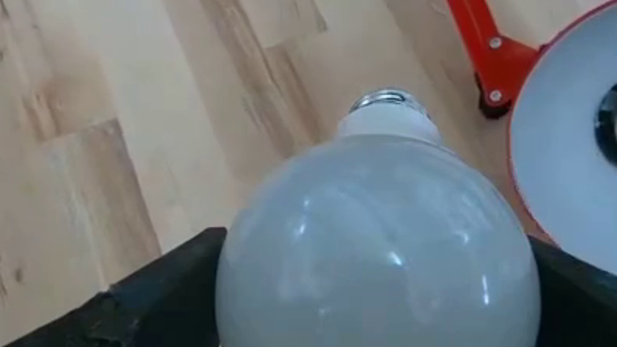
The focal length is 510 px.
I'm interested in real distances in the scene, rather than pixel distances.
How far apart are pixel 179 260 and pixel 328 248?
2.7cm

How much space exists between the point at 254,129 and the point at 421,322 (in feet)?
0.722

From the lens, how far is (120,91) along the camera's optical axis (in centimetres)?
28.5

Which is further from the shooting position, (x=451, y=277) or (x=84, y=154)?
(x=84, y=154)

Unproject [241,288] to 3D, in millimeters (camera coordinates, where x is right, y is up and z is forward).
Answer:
(-11, -19, 83)

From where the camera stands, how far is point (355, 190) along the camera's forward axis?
82 mm

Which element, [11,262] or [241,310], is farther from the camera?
[11,262]

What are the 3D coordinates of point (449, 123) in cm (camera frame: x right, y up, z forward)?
(8.5, 3.0, 29.9)

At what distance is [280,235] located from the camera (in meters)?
0.082

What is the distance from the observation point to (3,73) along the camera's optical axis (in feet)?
0.923

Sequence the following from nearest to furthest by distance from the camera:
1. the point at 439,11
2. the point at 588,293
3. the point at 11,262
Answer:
1. the point at 588,293
2. the point at 11,262
3. the point at 439,11

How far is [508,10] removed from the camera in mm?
335

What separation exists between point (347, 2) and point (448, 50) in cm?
7.2

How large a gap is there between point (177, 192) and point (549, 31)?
26.2 centimetres

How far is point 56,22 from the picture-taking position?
11.68 inches

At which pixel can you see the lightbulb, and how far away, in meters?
[379,291], 0.076 meters

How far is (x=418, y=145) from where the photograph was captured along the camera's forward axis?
0.295ft

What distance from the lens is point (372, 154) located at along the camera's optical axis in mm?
87
